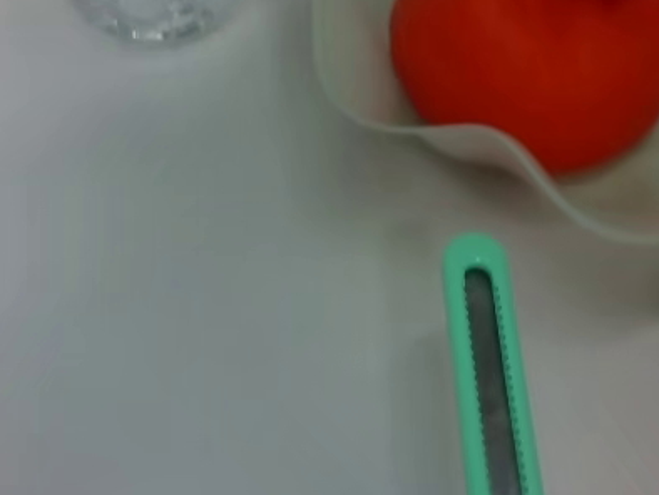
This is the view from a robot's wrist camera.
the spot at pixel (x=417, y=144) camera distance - 31.6 cm
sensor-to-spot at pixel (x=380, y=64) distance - 29.5 cm
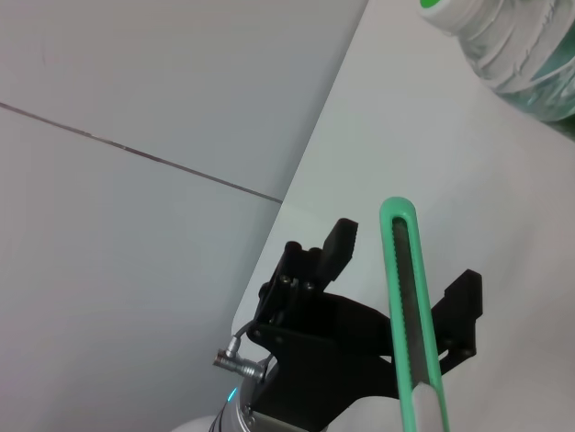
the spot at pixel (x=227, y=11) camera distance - 66.0 cm
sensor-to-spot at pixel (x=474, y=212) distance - 44.4 cm
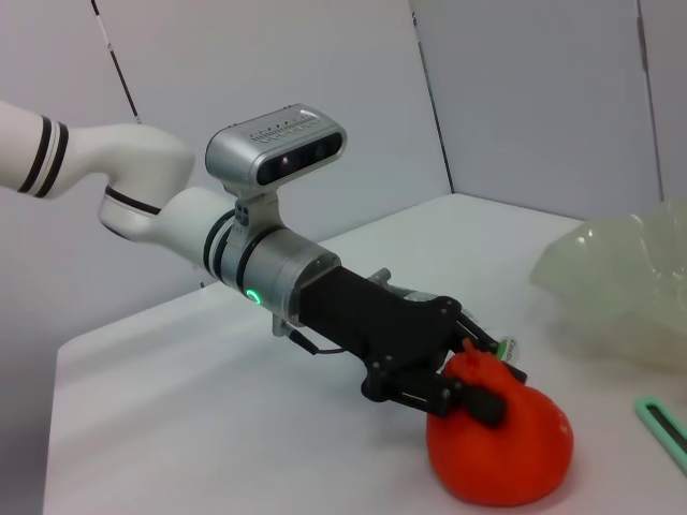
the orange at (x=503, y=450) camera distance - 35.8 cm
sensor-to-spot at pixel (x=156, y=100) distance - 84.1 cm
